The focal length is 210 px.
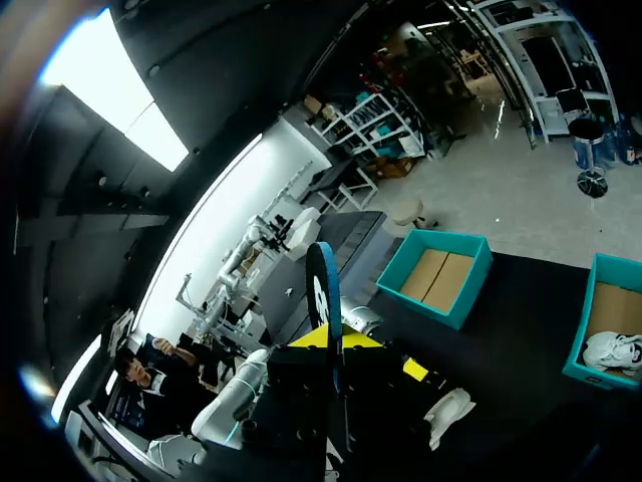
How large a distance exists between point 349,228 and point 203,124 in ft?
11.883

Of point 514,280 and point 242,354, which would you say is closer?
point 514,280

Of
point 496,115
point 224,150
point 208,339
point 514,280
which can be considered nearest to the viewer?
point 514,280

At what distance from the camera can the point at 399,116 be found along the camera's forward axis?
272.1 cm

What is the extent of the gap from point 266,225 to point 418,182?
238.0cm

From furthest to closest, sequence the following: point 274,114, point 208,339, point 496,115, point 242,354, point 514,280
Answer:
point 274,114 → point 208,339 → point 496,115 → point 242,354 → point 514,280

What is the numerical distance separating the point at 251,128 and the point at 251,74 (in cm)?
142.0

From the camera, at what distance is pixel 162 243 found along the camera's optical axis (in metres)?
3.552

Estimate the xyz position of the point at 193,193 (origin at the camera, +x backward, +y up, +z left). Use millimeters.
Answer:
(-3730, 1180, 3143)

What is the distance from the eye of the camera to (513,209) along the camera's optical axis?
1407 mm

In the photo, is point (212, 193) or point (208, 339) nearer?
point (208, 339)

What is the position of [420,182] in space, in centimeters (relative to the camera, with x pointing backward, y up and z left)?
(-288.2, 97.3, -125.7)

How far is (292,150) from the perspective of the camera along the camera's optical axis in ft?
14.684

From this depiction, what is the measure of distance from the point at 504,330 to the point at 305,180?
476.1cm

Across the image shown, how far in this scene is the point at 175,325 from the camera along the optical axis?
3.849 m

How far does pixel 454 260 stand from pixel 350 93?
10.210 ft

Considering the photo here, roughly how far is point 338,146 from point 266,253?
2.855m

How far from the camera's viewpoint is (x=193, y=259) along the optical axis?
12.929 ft

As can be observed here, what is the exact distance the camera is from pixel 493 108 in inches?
94.65

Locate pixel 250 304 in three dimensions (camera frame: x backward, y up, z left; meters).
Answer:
(-4.112, -1.223, 1.842)

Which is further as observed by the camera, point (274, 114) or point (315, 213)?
point (274, 114)

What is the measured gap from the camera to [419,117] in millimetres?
2707

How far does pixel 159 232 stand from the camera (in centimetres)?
349.7
